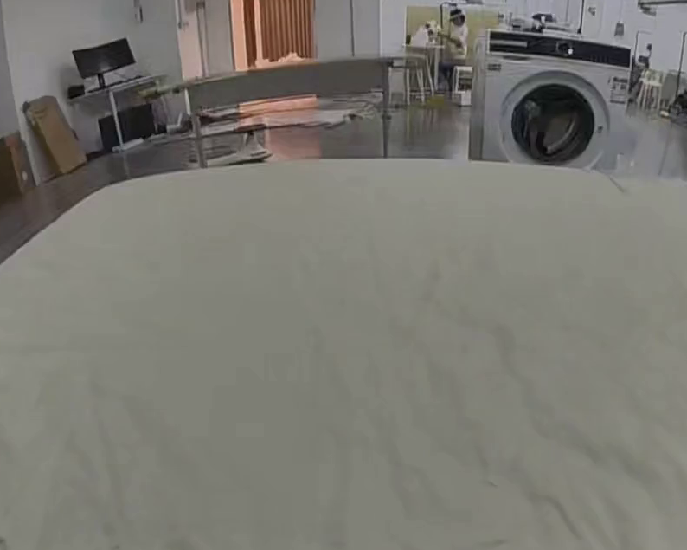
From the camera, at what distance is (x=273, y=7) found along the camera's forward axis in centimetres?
667.9

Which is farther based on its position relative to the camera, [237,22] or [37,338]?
[237,22]

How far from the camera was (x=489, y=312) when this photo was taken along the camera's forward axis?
0.405m

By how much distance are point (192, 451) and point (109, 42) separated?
6241 mm

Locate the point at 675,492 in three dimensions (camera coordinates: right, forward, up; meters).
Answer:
(0.191, 0.217, -0.119)

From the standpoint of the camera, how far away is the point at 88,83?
514.5 cm

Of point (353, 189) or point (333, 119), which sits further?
point (333, 119)

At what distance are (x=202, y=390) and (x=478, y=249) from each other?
1.059 ft

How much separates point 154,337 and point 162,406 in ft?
0.333

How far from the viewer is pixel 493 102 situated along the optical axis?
1.890m

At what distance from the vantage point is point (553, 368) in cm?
33.1

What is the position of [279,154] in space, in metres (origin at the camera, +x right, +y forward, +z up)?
(-0.551, 4.127, 1.017)

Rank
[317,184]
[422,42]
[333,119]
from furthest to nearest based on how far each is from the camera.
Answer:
[422,42]
[333,119]
[317,184]

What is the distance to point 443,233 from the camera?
57.0cm

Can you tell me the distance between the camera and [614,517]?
0.210 meters

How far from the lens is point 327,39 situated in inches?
251.69

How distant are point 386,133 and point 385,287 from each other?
1731mm

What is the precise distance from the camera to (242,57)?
685.8 cm

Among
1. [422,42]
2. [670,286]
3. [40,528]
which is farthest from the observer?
[422,42]

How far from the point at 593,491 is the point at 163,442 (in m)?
0.272

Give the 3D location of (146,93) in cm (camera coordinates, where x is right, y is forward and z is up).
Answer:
(-73.3, 169.8, 69.0)

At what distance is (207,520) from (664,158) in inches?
192.02
